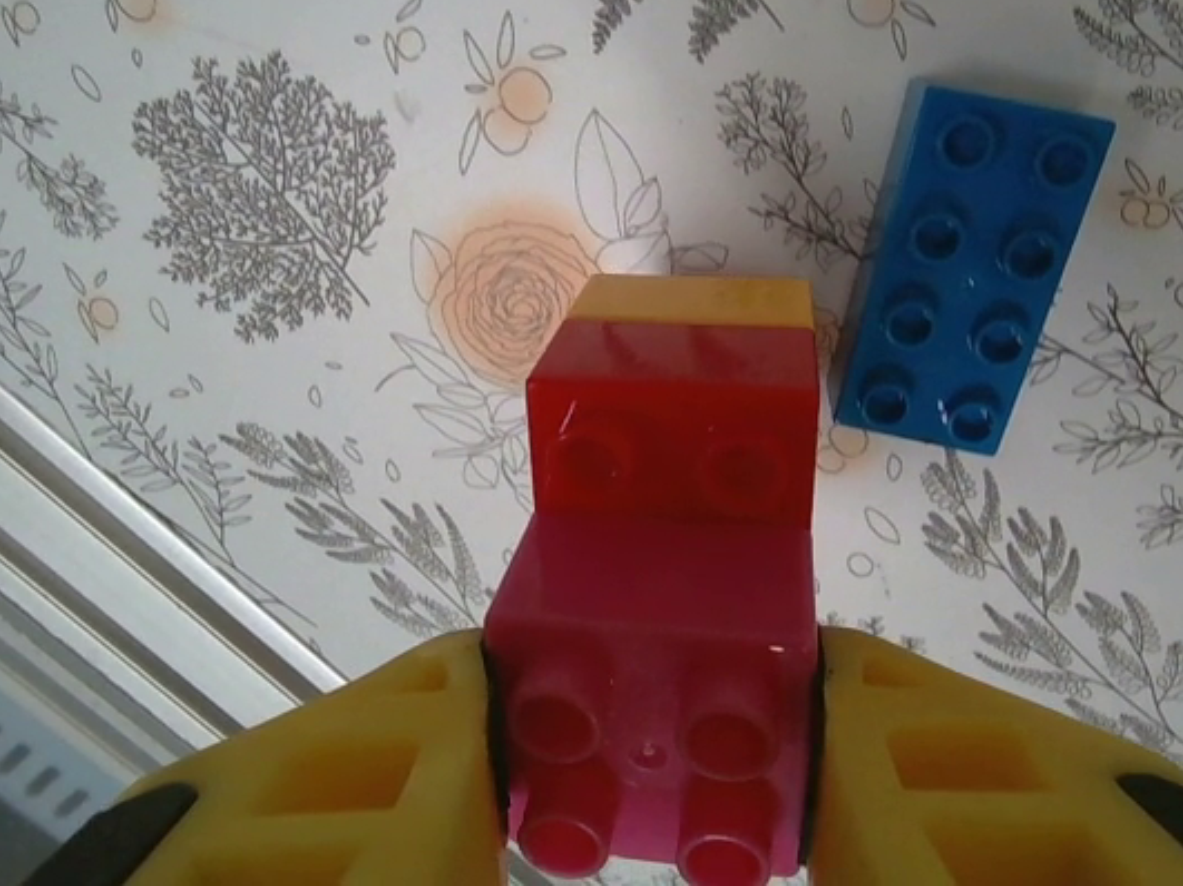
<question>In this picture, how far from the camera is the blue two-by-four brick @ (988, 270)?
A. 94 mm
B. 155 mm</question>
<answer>B</answer>
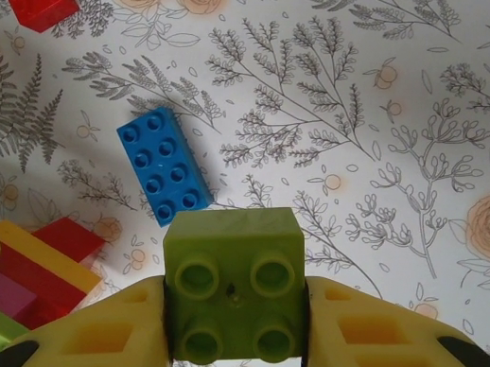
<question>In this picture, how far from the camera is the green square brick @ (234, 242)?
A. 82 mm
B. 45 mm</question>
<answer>A</answer>
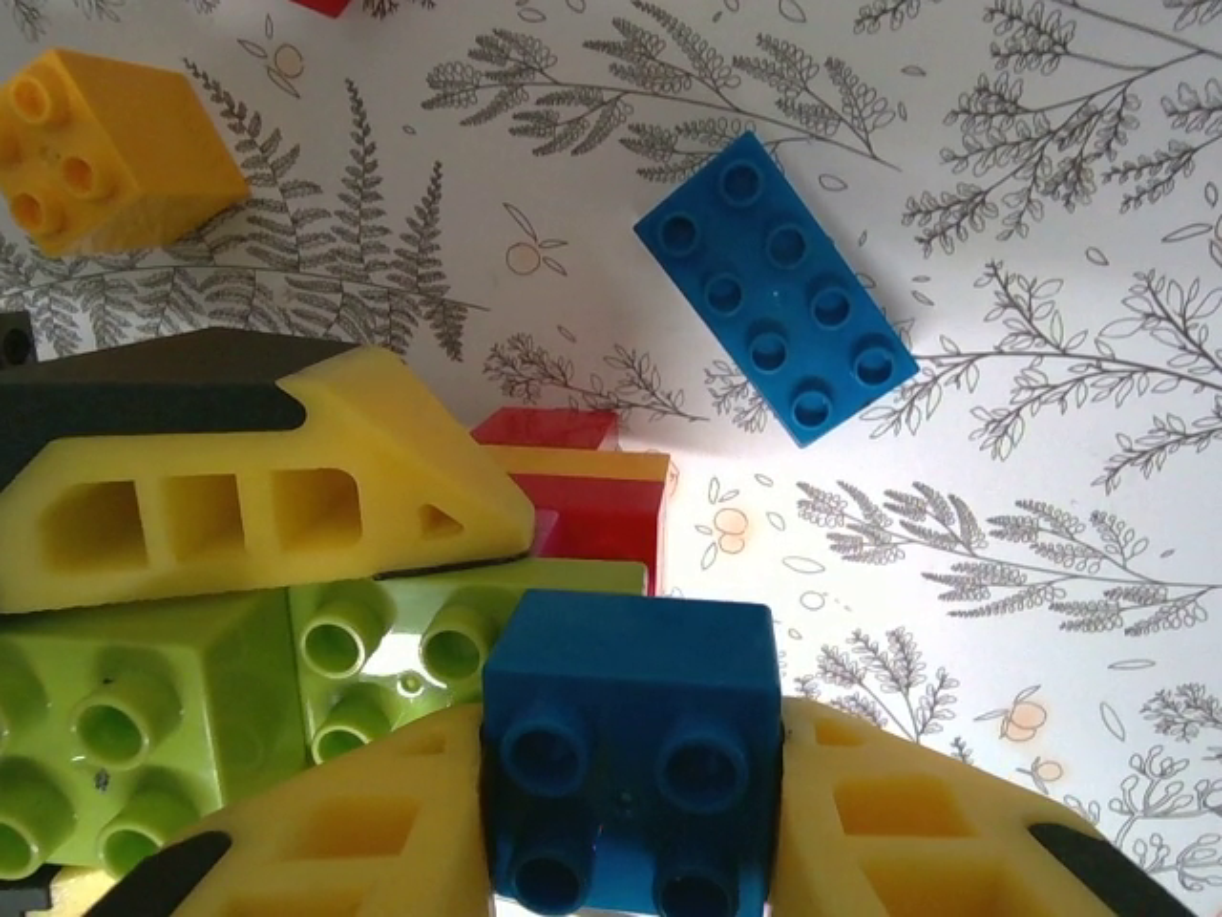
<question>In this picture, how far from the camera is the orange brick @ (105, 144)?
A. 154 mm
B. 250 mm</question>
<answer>A</answer>
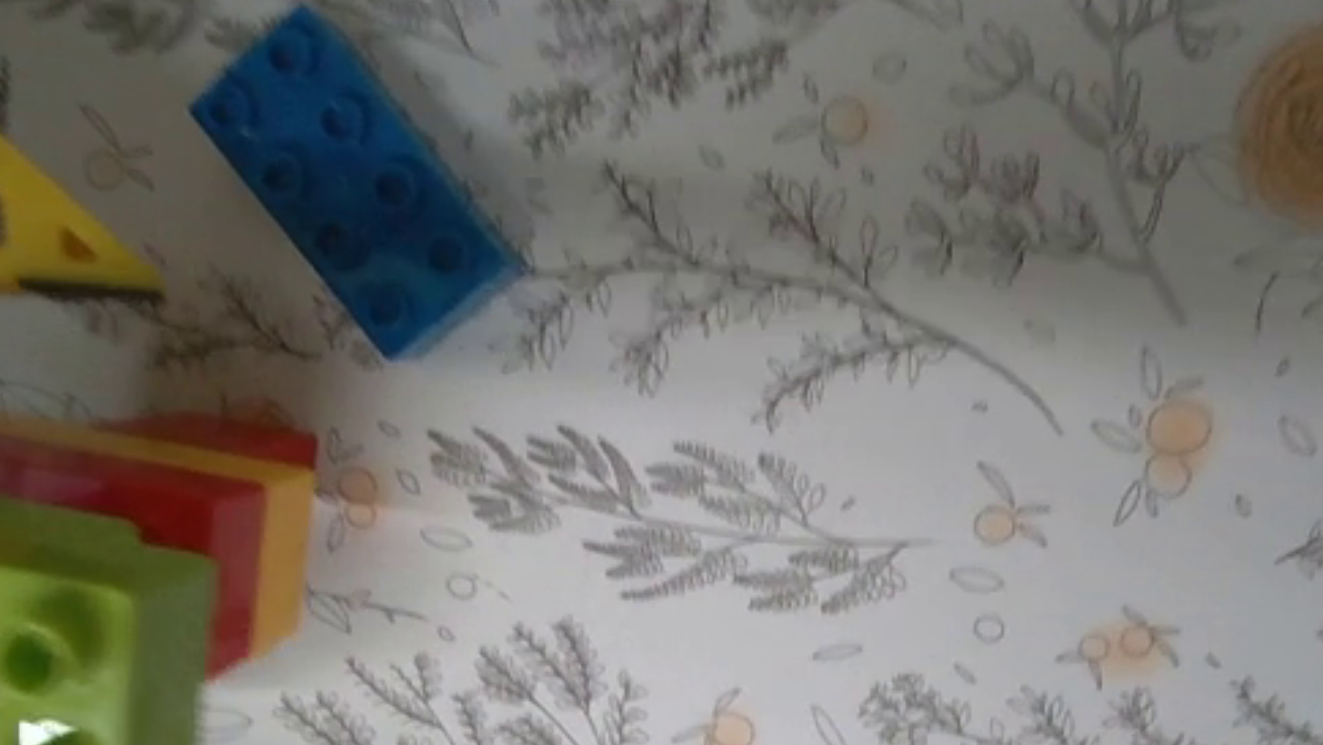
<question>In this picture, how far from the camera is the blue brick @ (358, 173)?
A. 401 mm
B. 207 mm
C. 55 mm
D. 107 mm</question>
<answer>B</answer>
